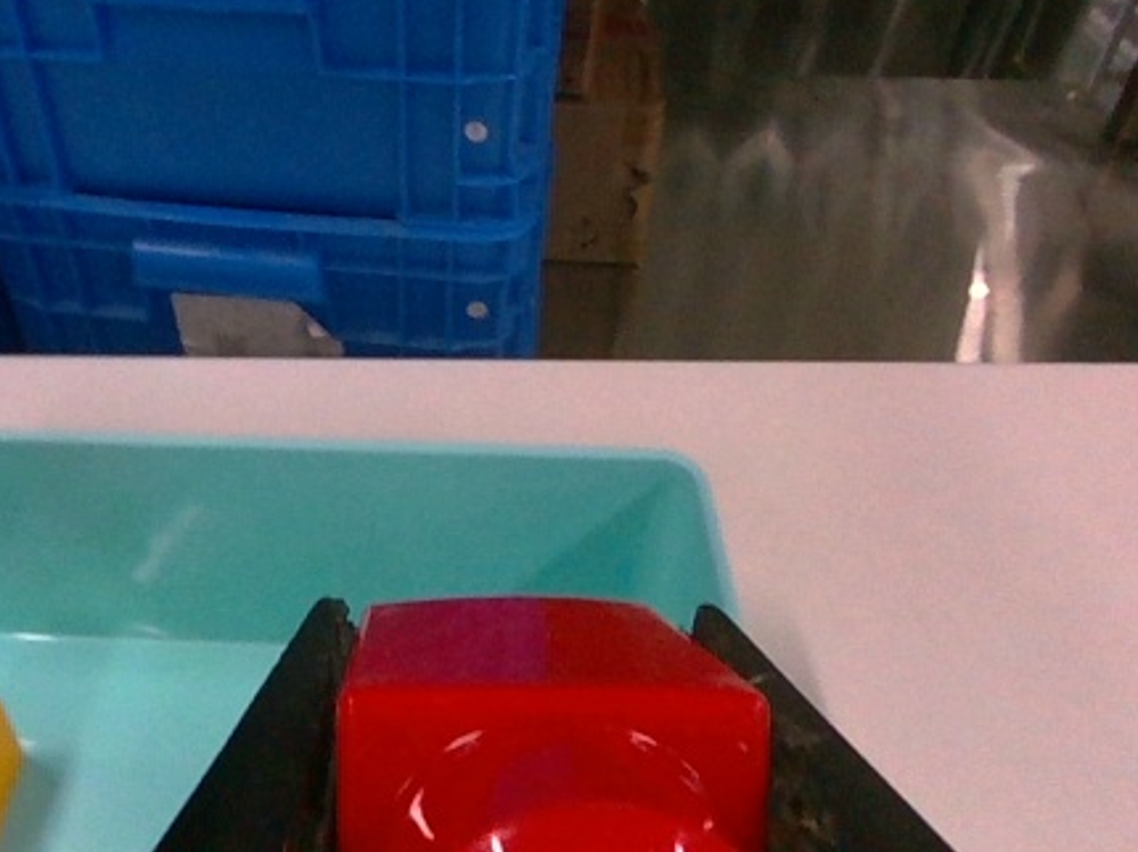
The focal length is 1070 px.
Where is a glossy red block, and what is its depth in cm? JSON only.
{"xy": [551, 766], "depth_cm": 7.2}
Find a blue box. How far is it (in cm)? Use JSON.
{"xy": [281, 54], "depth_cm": 49.9}
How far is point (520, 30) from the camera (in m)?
0.482
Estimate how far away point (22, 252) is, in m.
0.597
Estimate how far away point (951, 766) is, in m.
0.368
